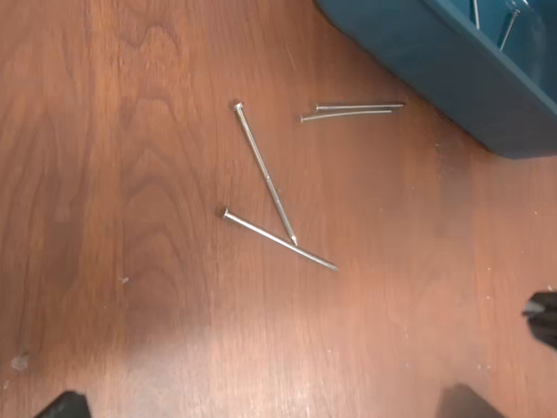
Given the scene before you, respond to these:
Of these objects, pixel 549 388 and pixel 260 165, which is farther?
pixel 549 388

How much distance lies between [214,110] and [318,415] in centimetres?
15.7

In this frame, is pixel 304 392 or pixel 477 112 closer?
pixel 304 392

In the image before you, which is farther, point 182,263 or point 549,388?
point 549,388

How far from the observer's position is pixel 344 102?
0.220 metres

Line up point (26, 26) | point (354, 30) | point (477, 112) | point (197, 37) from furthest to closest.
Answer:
point (477, 112), point (354, 30), point (197, 37), point (26, 26)

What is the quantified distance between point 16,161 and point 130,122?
0.150ft

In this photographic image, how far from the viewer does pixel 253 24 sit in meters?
0.194

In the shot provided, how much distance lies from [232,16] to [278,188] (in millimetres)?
88

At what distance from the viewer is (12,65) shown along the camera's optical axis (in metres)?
0.142

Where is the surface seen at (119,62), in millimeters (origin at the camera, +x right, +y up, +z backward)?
(-72, 62, -161)

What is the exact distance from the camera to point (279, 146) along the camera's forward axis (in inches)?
7.78

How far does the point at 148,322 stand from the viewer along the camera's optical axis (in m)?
0.163

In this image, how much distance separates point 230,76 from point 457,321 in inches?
8.09

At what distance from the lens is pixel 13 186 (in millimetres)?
141

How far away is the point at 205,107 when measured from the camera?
0.179 meters

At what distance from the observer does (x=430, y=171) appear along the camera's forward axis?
249mm

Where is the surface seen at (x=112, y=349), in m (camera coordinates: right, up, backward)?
(-0.069, -0.054, -0.155)

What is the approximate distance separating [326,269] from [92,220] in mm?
120

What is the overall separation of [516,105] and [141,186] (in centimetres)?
20.9

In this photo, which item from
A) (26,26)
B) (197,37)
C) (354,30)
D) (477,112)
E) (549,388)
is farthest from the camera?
(549,388)

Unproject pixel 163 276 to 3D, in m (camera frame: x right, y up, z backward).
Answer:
(-0.052, -0.028, -0.166)

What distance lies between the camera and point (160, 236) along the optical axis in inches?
6.55
